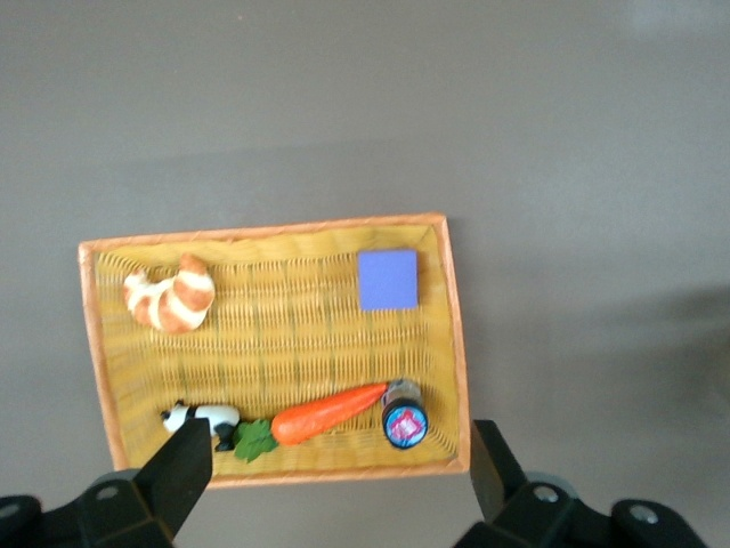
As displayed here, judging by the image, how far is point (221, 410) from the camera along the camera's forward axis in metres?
0.513

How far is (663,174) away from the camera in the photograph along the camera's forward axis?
1.716 ft

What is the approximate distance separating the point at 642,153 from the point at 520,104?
0.158 meters

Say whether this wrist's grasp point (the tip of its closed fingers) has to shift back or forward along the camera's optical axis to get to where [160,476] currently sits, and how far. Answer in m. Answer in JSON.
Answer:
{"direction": "back", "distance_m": 0.049}

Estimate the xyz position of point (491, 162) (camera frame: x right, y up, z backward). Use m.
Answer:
(0.145, 0.137, -0.521)

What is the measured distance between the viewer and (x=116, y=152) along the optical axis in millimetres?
518

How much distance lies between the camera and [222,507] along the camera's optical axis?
55.3cm

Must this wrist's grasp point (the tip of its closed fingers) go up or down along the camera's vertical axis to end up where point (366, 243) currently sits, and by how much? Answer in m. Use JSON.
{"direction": "up", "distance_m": 0.102}

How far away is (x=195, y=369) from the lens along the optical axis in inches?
21.00

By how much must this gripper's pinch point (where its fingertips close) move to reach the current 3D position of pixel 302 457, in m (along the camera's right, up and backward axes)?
(-0.065, -0.143, -0.343)

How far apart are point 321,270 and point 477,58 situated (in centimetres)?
30.7

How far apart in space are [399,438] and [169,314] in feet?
0.917

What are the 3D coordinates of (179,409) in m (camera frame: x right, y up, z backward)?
(-0.222, -0.153, -0.517)

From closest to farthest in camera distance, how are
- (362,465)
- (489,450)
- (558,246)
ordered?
(489,450)
(362,465)
(558,246)

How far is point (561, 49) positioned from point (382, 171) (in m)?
0.252

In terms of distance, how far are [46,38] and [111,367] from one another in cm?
38.6

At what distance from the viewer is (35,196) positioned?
52.1 centimetres

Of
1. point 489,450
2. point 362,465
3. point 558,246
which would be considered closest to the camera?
point 489,450

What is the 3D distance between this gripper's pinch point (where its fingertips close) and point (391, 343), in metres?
0.366

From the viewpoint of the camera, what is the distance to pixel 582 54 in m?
0.512

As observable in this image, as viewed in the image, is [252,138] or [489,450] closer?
[489,450]

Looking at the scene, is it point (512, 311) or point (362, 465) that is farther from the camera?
point (512, 311)

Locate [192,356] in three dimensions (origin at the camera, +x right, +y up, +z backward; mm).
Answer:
(-213, -94, -532)

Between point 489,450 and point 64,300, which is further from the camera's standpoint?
point 64,300

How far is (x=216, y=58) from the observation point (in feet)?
1.675

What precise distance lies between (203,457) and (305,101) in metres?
0.456

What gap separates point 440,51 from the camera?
1.677ft
